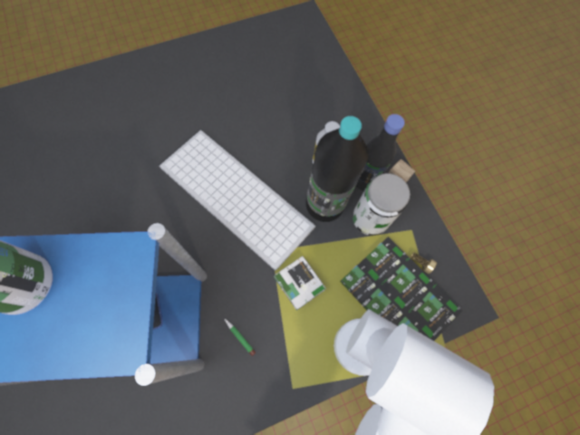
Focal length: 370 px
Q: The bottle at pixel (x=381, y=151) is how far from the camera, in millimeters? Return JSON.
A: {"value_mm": 701}
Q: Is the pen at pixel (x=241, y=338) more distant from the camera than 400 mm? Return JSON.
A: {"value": true}
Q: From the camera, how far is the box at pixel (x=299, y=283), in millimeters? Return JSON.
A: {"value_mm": 742}
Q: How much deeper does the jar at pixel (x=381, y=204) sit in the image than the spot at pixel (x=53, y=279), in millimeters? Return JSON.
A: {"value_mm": 221}
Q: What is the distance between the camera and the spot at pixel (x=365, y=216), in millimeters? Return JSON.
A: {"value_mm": 736}
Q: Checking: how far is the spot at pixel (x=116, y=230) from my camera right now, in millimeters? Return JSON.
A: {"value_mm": 797}
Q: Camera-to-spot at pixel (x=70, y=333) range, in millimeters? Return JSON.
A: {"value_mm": 434}
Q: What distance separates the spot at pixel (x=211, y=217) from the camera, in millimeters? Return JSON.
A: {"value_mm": 814}
